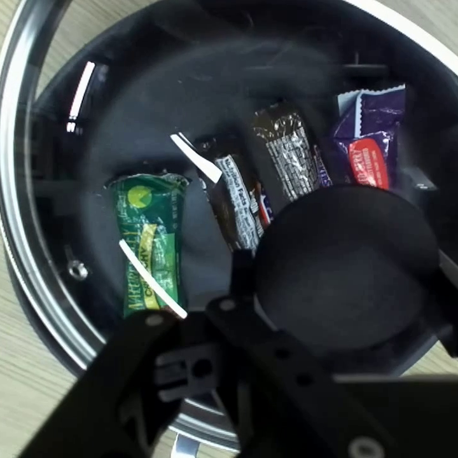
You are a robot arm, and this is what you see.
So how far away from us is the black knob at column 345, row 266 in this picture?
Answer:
The camera is 14.6 centimetres from the black knob at column 345, row 266.
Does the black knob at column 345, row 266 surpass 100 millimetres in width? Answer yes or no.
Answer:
no
